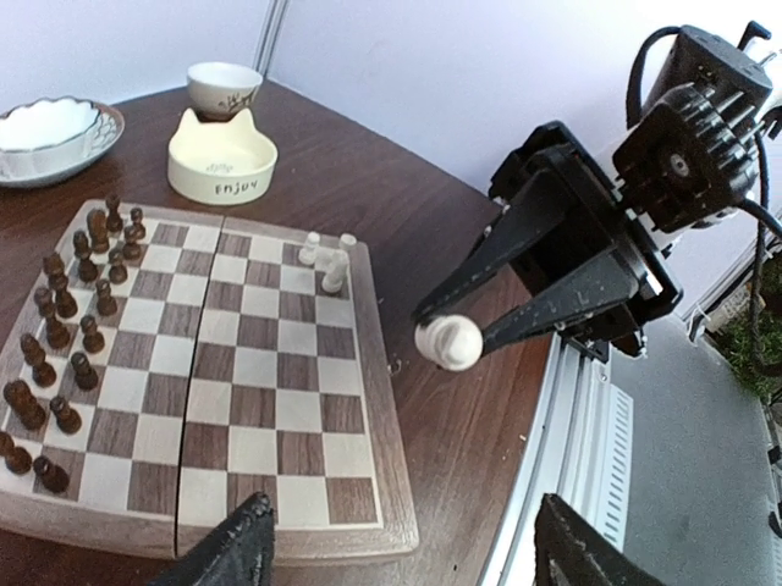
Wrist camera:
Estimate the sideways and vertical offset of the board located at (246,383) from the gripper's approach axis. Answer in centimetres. Left 10.6 centimetres; down 6.6 centimetres
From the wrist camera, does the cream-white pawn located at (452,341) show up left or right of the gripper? Right
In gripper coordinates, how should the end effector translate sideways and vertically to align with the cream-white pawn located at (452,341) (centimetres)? Right 1.4 centimetres; up 2.5 centimetres
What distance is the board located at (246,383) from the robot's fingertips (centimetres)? 19.3 centimetres
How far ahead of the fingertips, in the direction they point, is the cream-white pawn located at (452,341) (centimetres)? 4.7 centimetres
